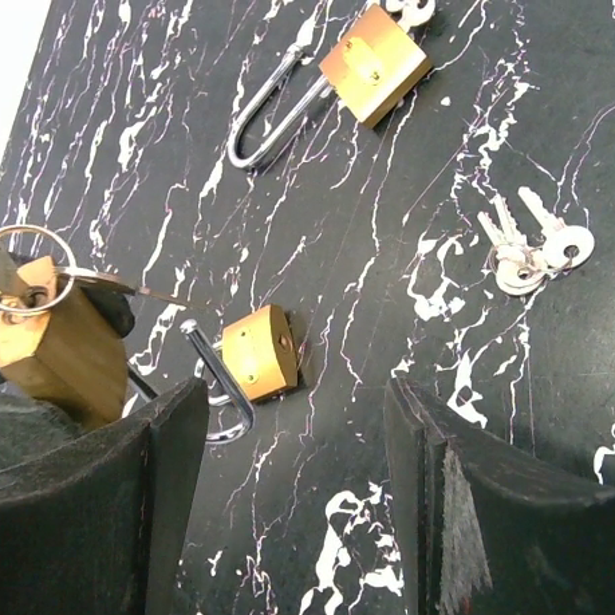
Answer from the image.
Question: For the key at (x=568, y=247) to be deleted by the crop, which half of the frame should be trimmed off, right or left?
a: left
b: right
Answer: b

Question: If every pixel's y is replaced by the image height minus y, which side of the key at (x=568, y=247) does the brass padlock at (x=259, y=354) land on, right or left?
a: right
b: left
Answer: b

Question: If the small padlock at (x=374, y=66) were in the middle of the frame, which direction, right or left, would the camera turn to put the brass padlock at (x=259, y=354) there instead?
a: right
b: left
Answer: b

